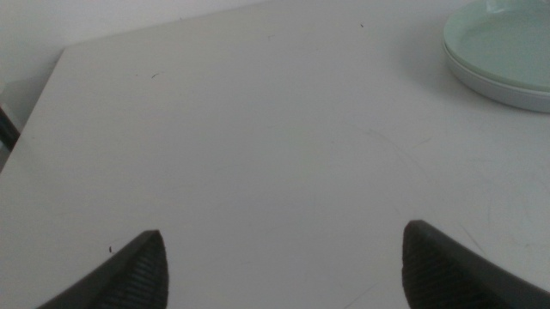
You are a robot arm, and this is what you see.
[request] What planar move lines the claw up with the mint green bowl at (497, 29), no forward motion?
[reply] Needs 23.7 centimeters to the right and 4.0 centimeters up to point at the mint green bowl at (497, 29).
